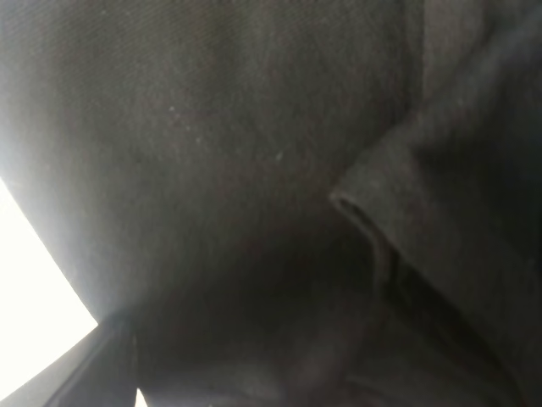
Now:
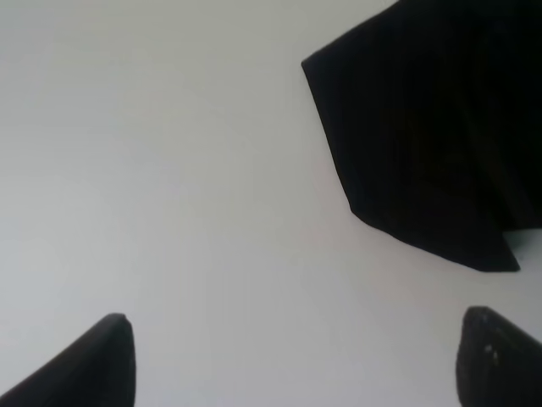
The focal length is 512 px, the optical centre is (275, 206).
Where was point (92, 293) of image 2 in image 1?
out of view
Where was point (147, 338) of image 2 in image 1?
out of view
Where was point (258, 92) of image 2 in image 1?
out of view
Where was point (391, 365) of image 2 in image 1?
out of view
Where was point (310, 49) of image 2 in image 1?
out of view
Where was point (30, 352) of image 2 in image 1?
out of view
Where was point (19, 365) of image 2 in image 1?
out of view
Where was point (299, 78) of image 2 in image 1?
out of view
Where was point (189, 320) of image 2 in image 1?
out of view
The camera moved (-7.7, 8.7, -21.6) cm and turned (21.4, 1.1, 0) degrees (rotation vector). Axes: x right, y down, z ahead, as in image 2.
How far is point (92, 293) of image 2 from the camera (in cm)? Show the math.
Same point in image 1: out of view, so can't triangulate
Depth: about 29.4 cm
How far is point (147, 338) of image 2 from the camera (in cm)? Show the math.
Same point in image 1: out of view, so can't triangulate
Depth: about 29.6 cm
